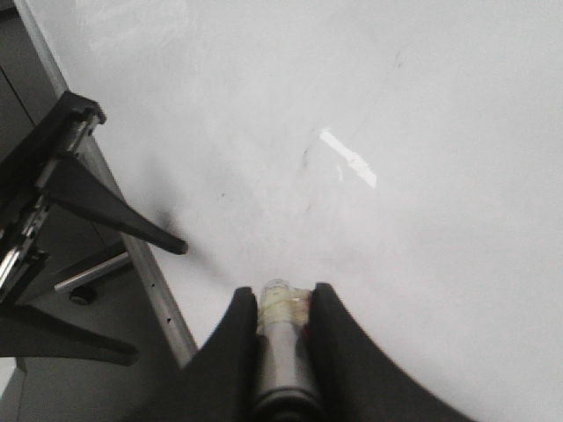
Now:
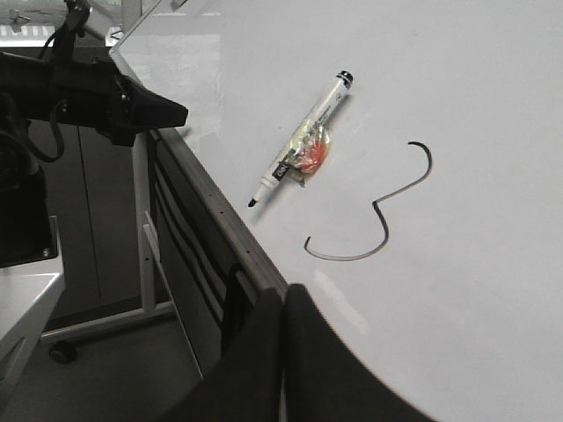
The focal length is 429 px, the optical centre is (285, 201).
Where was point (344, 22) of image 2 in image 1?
[290, 12]
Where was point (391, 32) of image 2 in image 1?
[361, 50]
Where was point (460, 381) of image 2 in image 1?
out of view
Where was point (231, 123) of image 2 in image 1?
[165, 166]
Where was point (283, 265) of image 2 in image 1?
out of view
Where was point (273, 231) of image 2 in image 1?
hidden
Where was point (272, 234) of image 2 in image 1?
hidden
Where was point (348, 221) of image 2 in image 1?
hidden
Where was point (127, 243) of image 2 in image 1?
hidden
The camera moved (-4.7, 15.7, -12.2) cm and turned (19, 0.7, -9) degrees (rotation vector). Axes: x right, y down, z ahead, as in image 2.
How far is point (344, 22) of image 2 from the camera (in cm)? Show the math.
In image 1: (290, 12)
Lens distortion: small
Corrected for the turn = (290, 12) rotated by (-19, -0.7, 9) degrees = (301, 167)
Disparity in y = 167 - 22 = 145 px
Pixels from centre = 167 - 201 = -34 px
Depth = (focal length * move down - pixels from centre * move ahead) / disparity = (429 * 15.7 - (-34) * (-12.2)) / 145 = (6735.3 - 414.8) / 145 = 6320.5 / 145 = 43.6 cm
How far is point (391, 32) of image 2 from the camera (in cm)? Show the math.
In image 1: (361, 50)
Lens distortion: small
Corrected for the turn = (361, 50) rotated by (-19, -0.7, 9) degrees = (362, 210)
Disparity in y = 210 - 32 = 178 px
Pixels from centre = 210 - 201 = 9 px
Depth = (focal length * move down - pixels from centre * move ahead) / disparity = (429 * 15.7 - 9 * (-12.2)) / 178 = (6735.3 - (-109.8)) / 178 = 6845.1 / 178 = 38.5 cm
